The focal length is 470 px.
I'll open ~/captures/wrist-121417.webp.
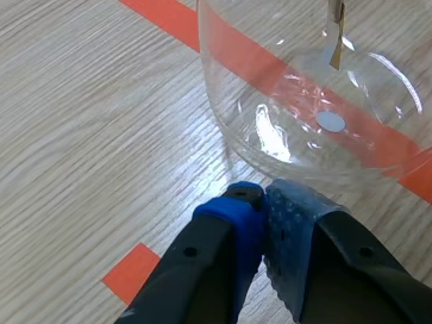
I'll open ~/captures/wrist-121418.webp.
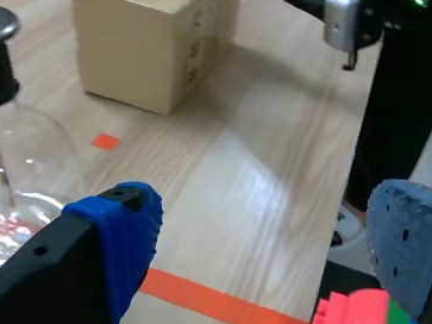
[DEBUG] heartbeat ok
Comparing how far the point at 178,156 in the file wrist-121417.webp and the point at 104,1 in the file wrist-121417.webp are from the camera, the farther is the point at 104,1 in the file wrist-121417.webp.
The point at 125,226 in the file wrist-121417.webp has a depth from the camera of 18.0 cm.
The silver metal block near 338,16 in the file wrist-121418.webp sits 35.8 cm from the camera.
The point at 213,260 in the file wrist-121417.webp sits 10.5 cm from the camera.
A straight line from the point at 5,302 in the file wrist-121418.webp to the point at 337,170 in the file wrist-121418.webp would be 35.8 cm long.
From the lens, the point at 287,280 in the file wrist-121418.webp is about 31.1 cm away.
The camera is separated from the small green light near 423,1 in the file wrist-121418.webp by 38.6 cm.
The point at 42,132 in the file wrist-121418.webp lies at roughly 27.7 cm from the camera.
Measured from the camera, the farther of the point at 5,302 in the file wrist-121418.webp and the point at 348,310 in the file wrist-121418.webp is the point at 348,310 in the file wrist-121418.webp.
